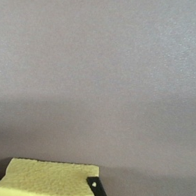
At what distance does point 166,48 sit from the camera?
0.187m

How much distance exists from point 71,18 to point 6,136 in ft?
0.312

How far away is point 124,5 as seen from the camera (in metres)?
0.185

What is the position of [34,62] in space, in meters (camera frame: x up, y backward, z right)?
(0.025, -0.185, -0.045)

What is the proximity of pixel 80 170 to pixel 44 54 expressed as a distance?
0.082 metres

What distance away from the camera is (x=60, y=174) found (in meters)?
0.159

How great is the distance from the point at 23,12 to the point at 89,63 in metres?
0.059

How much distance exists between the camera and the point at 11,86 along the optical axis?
186mm

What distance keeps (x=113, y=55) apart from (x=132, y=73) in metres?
0.018

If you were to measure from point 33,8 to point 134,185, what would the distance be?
14.2 centimetres

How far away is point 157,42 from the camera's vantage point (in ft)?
0.612

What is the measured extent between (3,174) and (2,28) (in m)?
0.105

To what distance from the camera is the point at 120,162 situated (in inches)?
7.52

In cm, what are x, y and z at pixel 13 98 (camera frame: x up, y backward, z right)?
(-0.1, -18.7, -6.0)

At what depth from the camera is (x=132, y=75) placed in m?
0.188

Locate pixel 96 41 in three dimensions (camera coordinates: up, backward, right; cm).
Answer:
(3.9, -18.6, -0.1)

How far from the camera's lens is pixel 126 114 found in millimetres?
189

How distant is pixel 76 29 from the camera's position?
0.185 m
